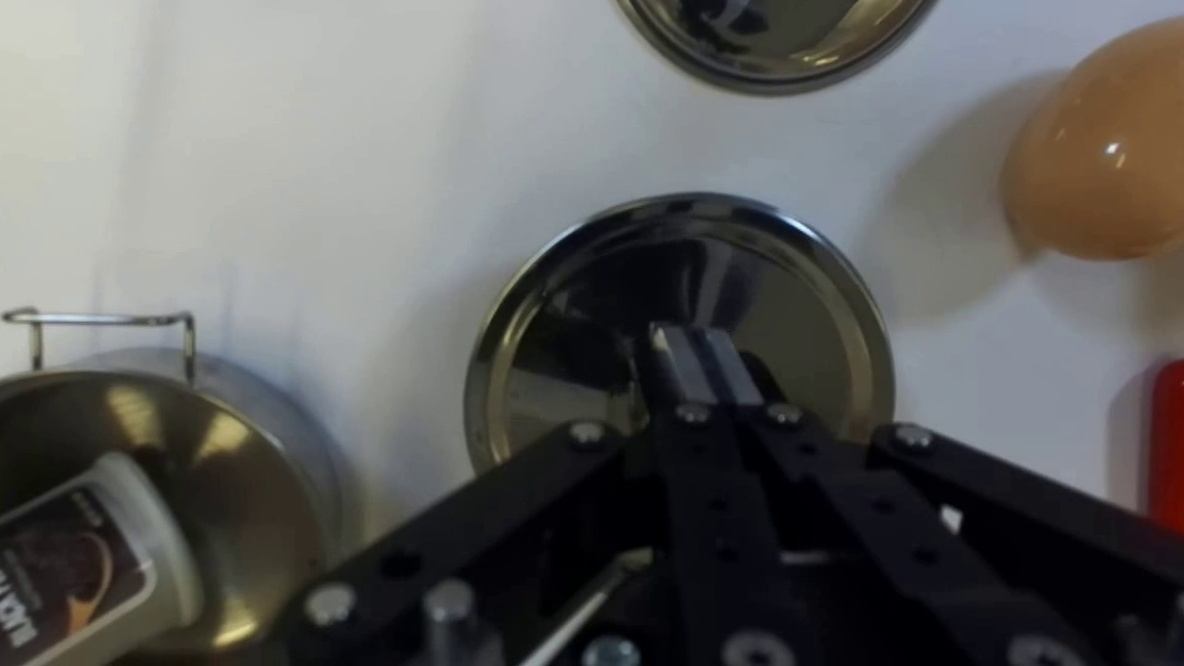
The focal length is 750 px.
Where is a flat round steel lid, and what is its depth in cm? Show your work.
Position in the image: (802, 291)
Opposite edges: (475, 344), (877, 305)
Size in the image = sqrt((877 - 475)^2 + (344 - 305)^2) = 404 px
Real size: about 9.6 cm
Distance from the camera = focal length * real size / size in the image = 750 * 9.6 / 404 = 17.8 cm
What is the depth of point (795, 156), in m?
0.193
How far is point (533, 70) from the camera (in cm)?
18.4
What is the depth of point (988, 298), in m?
0.206
